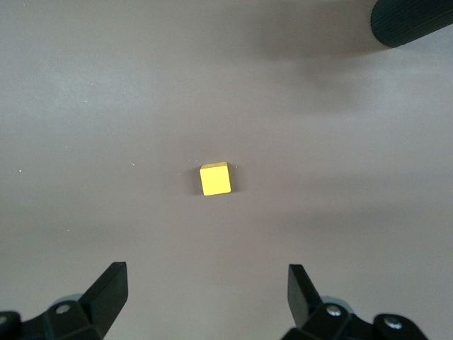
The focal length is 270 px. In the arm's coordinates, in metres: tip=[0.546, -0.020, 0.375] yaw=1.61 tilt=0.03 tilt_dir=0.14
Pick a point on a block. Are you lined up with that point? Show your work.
Block: pixel (216, 179)
Going straight down, the gripper lands at: (219, 178)
Offset right in the picture ~ -0.006 m
Offset up in the picture ~ -0.002 m
Picture right, in the arm's axes = (cos(yaw), sin(yaw)) = (cos(1.61), sin(1.61)) = (-0.039, 0.999)
Picture up, in the arm's axes = (-sin(yaw), cos(yaw)) = (-0.999, -0.039)
Move = offset right * picture right + offset up * picture up = -0.006 * (-0.039, 0.999) + (-0.002) * (-0.999, -0.039) = (0.002, -0.006) m
New position = tip + move = (0.546, -0.020) + (0.002, -0.006) = (0.548, -0.026) m
Length of the move = sqrt(0.002**2 + (-0.006)**2) = 0.006 m
Lined up (within 0.02 m)? 0.006 < 0.02, so yes
